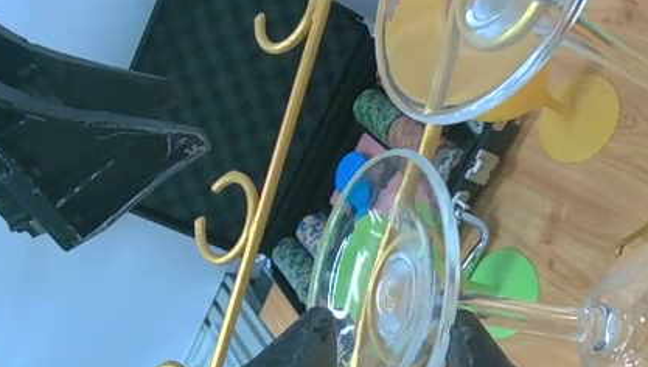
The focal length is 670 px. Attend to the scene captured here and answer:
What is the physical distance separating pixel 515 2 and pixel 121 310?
2.609 ft

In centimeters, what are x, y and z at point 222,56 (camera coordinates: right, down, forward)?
(-10.1, -12.9, 72.0)

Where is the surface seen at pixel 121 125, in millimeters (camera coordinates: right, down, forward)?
(-94, -26, 332)

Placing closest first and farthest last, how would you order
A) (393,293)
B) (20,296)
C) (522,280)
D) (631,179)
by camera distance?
(393,293), (631,179), (522,280), (20,296)

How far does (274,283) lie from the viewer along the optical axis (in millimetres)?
821

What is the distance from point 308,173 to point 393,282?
1.985 feet

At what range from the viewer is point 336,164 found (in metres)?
0.740

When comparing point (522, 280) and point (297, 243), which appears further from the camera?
point (297, 243)

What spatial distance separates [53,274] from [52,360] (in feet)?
0.407

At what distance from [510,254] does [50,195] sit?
0.362 metres

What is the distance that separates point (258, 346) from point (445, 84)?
686mm

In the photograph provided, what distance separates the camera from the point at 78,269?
81.6 cm

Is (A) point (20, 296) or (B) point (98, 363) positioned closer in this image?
(A) point (20, 296)

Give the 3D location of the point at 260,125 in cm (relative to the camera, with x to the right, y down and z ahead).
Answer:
(-6.6, -6.2, 74.9)

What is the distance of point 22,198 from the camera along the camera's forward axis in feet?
1.041

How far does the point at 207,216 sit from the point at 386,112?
0.812 feet

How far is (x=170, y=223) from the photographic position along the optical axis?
0.769 meters

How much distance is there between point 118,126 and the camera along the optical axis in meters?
0.330

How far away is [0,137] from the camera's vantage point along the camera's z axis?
30.8 cm

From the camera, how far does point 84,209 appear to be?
33.6 cm

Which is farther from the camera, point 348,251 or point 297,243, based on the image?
point 297,243

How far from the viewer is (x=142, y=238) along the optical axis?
837mm

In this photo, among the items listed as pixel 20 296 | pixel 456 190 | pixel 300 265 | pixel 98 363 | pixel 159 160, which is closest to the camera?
pixel 159 160
